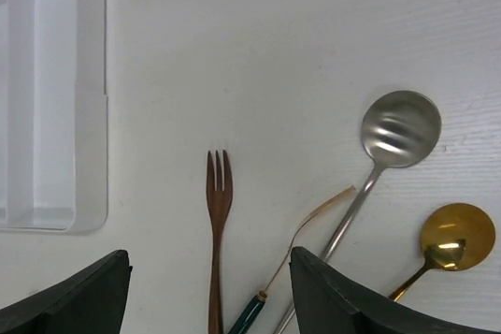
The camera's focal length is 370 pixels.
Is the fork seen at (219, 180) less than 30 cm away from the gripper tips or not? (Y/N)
Y
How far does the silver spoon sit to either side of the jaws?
Right by 12.2 cm
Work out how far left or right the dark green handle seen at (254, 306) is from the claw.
Right by 3.1 cm
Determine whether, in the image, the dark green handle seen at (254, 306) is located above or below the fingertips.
Below
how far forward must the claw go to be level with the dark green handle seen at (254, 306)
4.7 cm
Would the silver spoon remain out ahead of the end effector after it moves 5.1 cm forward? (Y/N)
Y
